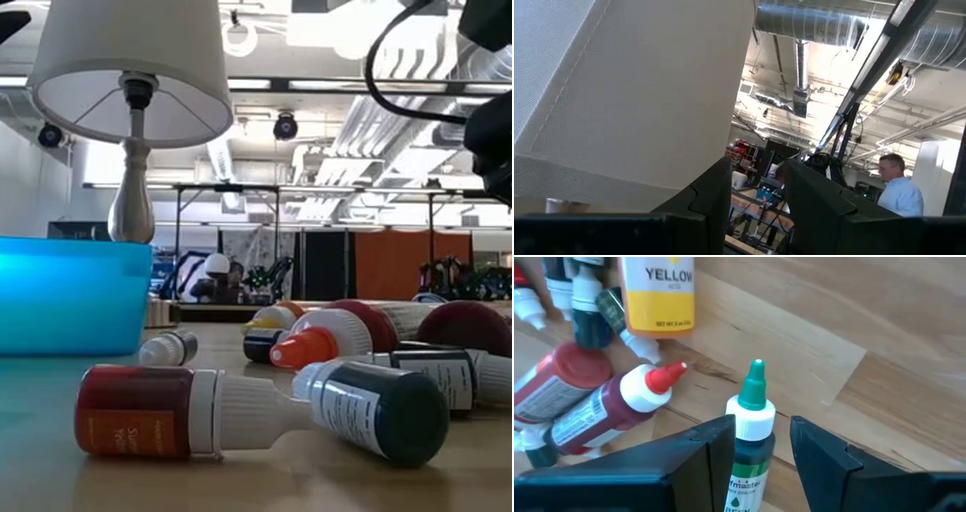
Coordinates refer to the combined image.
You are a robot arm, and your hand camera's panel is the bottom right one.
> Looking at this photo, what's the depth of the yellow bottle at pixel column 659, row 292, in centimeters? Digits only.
10.4
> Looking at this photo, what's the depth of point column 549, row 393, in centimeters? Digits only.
14.9
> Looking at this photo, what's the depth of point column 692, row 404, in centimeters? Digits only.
15.9
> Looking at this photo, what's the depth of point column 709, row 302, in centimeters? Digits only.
12.8
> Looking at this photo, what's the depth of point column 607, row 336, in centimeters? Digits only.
14.9
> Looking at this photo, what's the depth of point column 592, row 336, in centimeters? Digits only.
14.2
